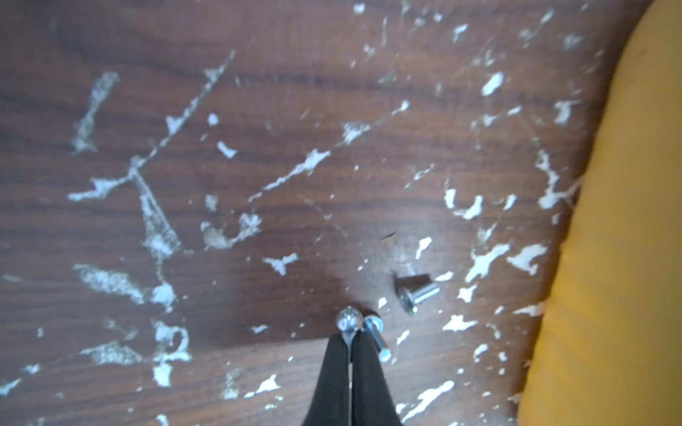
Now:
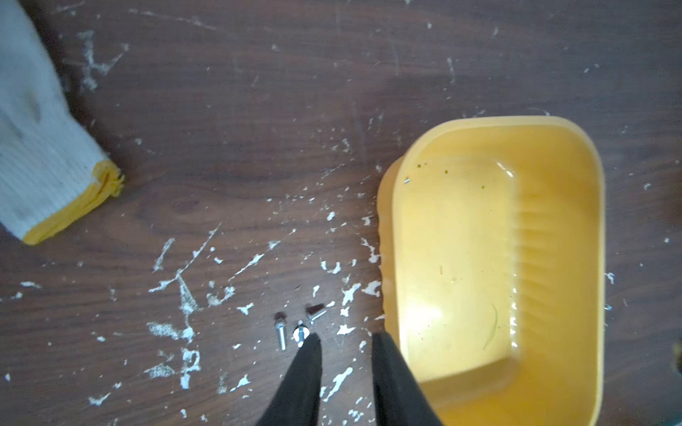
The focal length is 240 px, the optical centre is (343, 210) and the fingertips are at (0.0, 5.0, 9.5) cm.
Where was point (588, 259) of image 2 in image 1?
out of view
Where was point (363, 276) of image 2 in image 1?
[519, 232]
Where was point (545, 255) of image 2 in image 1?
out of view
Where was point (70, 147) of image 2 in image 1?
out of view
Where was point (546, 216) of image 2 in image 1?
out of view
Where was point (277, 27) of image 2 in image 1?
out of view
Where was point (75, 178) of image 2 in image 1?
out of view
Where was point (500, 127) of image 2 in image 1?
out of view
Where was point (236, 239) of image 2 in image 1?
[271, 103]
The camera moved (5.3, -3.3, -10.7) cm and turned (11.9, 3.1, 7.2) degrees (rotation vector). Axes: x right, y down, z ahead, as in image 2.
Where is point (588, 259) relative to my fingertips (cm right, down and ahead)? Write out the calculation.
In image 1: out of view, so can't triangulate
Depth by eye ≈ 18.3 cm
Right of the camera ≈ 18.8 cm
Down from the camera ≈ 3.6 cm
Offset = (right, down, depth) - fingertips = (18.8, 3.6, 18.3) - (0.0, 5.0, 9.5) = (18.8, -1.4, 8.8) cm
Between the fingers? no
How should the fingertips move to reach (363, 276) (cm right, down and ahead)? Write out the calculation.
In image 1: (519, 232)
Lens distortion: small
With the camera's turn undone = (519, 232) rotated by (-11.9, -3.1, -7.2) degrees = (509, 260)
Parallax in x = 509 - 363 = 146 px
Pixels from centre = 509 - 343 = 166 px
Depth = (focal length × move right - pixels from centre × move ahead) / parallax = (240 × 5.3 - 166 × (-10.7)) / 146 = (1272 - (-1776.2)) / 146 = 3048.2 / 146 = 20.9 cm
Right of the camera ≈ 1.8 cm
Down from the camera ≈ 5.4 cm
Offset = (right, down, depth) - fingertips = (1.8, 5.4, 20.9) - (0.0, 5.0, 9.5) = (1.8, 0.4, 11.4) cm
Between the fingers? no
